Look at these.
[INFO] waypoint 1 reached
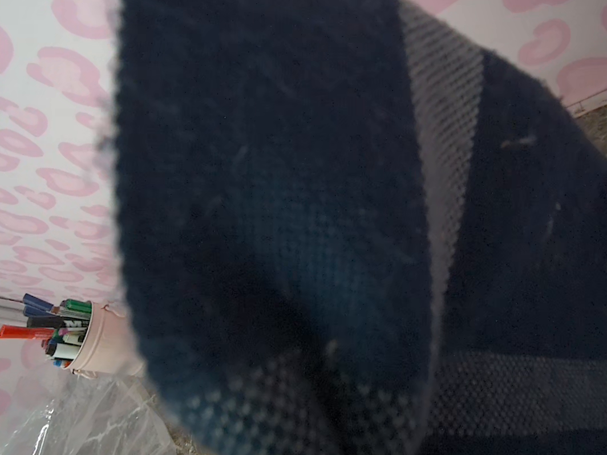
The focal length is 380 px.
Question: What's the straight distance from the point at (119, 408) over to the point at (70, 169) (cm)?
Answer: 42.0

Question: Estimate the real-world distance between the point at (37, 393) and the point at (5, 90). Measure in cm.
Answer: 76.8

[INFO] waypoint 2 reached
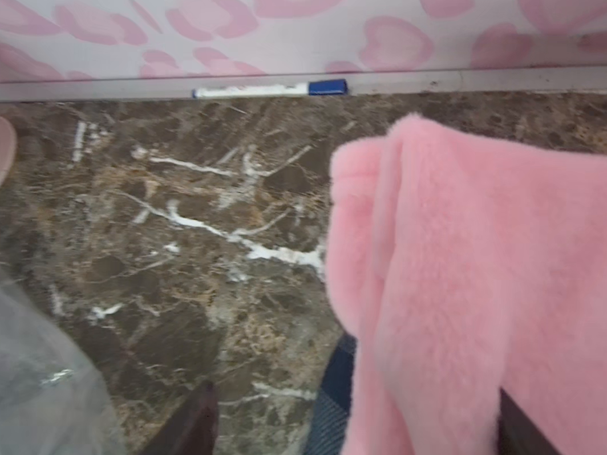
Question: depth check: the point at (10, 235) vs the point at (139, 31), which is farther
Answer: point at (10, 235)

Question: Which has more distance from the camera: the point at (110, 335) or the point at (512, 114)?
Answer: point at (110, 335)

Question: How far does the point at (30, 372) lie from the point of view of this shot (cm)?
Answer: 33.8

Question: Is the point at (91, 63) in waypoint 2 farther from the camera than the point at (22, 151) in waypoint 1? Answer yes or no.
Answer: no

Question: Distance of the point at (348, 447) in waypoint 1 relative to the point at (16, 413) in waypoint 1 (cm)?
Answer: 106.4

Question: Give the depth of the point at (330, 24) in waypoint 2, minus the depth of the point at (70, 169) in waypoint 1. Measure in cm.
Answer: -21.0

